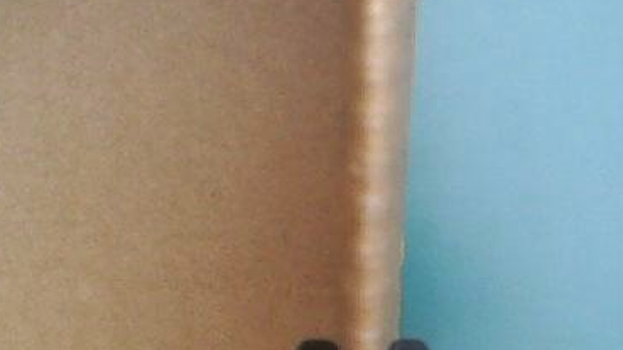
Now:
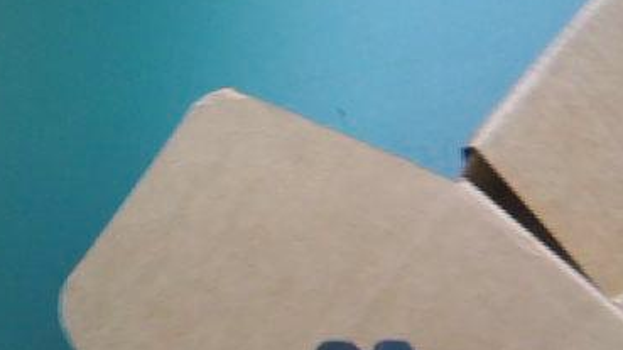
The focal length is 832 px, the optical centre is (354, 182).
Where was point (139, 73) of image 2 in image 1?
out of view
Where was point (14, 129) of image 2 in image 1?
out of view
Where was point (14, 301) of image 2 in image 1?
out of view
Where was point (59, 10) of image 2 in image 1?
out of view
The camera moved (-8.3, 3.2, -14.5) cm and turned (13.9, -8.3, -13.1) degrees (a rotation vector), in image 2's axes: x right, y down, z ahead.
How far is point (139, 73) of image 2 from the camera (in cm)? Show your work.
In image 1: out of view, so can't triangulate
Depth by eye ≈ 42.2 cm
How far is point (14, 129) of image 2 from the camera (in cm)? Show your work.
In image 1: out of view, so can't triangulate
Depth by eye ≈ 42.1 cm
